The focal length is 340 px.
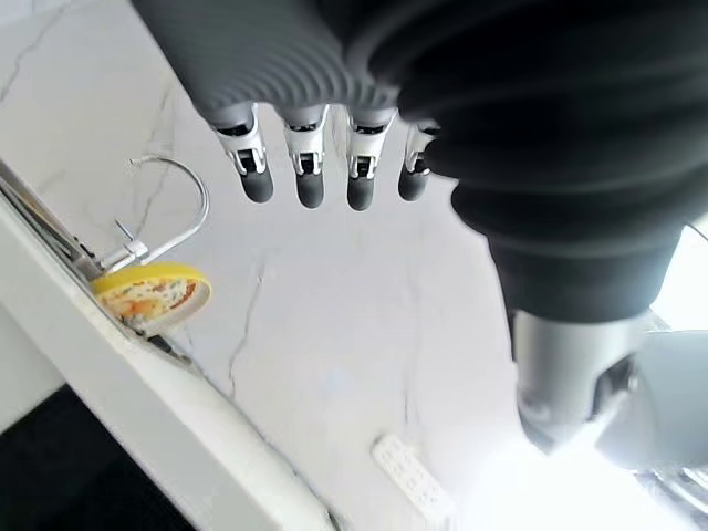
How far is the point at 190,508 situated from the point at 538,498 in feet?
2.999

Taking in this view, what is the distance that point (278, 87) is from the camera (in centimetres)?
8.4

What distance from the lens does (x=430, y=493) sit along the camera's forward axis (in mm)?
805

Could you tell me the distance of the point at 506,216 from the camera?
0.067 meters

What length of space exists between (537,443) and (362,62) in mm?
125

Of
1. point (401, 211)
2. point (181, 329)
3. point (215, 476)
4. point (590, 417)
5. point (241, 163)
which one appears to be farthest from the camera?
point (401, 211)

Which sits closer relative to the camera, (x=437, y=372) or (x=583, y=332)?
(x=583, y=332)

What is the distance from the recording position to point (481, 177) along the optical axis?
6.4 cm

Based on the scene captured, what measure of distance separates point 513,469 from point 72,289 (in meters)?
0.989

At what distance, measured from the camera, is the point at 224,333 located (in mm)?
868

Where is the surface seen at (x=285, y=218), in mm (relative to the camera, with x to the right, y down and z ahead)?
(-214, -197, 1025)

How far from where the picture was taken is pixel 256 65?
77 mm

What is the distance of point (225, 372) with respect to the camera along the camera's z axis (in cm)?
83.5

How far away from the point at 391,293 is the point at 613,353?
912 mm

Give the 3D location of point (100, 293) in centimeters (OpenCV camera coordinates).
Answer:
(-29.4, 1.1, 39.6)

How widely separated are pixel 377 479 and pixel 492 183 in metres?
0.889

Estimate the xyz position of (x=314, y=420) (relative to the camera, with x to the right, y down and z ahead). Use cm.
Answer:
(-10.4, 33.1, 83.4)

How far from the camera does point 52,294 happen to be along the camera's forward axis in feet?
0.989

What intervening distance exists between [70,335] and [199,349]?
580 mm

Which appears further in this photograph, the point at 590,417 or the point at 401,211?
the point at 401,211

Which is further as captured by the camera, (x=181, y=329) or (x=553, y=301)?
(x=181, y=329)

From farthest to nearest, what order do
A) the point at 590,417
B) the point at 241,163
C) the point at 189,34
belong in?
the point at 241,163 → the point at 590,417 → the point at 189,34

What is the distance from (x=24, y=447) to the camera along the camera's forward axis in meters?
0.286
